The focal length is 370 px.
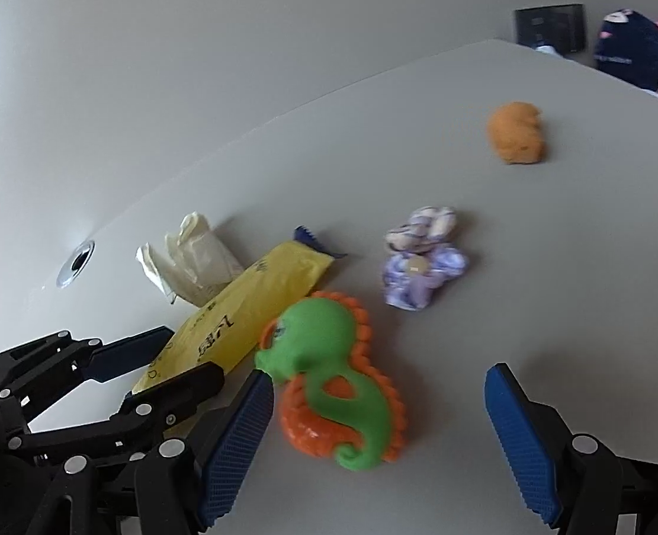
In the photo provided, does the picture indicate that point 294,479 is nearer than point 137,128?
Yes

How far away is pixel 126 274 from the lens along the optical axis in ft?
0.897

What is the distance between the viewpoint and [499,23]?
0.375 m

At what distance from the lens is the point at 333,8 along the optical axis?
31.5 centimetres

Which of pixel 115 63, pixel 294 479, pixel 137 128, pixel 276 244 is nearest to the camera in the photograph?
pixel 294 479

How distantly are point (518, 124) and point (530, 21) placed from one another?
0.366 meters

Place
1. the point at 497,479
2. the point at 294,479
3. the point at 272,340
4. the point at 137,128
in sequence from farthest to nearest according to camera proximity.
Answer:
1. the point at 137,128
2. the point at 272,340
3. the point at 294,479
4. the point at 497,479

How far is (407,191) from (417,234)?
0.061 metres

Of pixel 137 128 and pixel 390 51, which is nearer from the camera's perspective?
pixel 137 128

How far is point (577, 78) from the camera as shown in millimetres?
263

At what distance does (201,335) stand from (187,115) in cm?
26.6

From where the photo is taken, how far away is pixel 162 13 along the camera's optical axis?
258mm

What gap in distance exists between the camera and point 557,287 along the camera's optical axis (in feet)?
0.467

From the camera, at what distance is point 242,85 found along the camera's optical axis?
0.338 m

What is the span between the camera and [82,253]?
0.342 meters

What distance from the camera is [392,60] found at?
0.374 meters

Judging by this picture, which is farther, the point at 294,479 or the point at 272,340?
the point at 272,340

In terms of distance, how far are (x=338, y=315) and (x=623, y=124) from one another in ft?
0.881

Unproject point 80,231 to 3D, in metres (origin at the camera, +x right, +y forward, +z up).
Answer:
(-0.293, 0.353, 0.044)

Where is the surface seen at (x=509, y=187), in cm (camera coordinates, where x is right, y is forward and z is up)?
(10.6, 19.3, 4.9)

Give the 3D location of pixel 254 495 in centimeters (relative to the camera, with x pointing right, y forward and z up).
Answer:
(-3.5, 12.9, -9.4)

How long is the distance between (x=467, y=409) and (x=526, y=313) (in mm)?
51

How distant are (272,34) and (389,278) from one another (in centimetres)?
29.6
